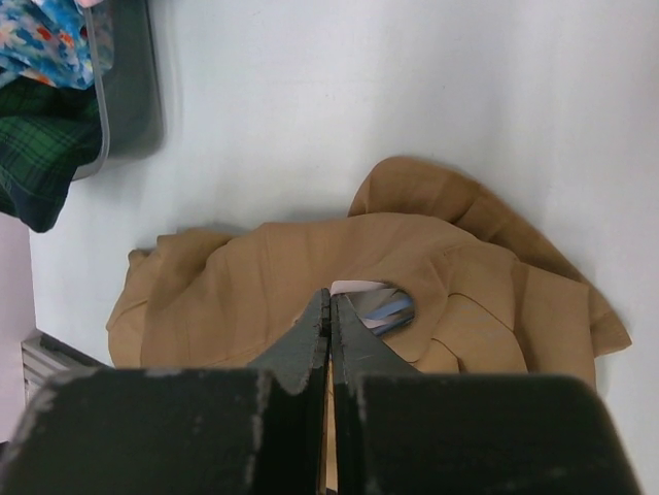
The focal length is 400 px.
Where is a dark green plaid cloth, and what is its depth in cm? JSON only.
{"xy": [48, 124], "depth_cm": 36.3}
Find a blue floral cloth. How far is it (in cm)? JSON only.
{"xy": [44, 43], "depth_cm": 37.2}
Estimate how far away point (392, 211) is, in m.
0.308
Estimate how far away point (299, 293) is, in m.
0.294
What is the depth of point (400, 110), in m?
0.311
